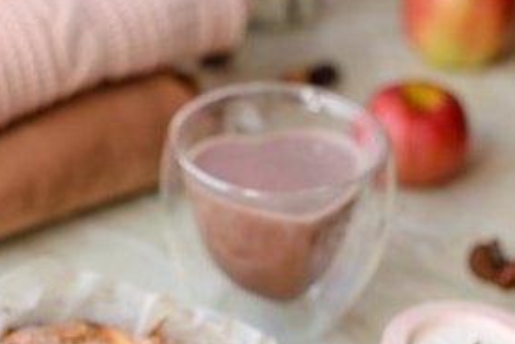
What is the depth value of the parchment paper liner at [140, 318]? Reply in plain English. It's roughly 104.1 cm from the lens.
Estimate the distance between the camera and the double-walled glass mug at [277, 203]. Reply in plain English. Depth: 105.8 cm.
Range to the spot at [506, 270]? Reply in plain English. 113.2 cm.
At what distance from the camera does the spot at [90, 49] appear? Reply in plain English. Roughly 115.9 cm.
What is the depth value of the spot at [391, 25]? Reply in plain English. Roughly 140.7 cm.
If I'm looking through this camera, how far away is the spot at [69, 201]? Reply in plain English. I'd estimate 117.7 cm.
